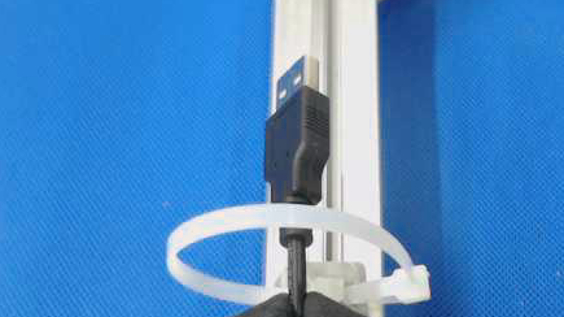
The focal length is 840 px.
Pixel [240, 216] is 8.0 centimeters above the table.
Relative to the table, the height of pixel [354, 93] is 2.6 centimeters.
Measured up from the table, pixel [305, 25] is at 2.9 centimeters.
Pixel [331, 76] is 2.5 centimeters above the table.
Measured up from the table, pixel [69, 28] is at 0.0 centimeters.
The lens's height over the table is 21.0 centimeters.
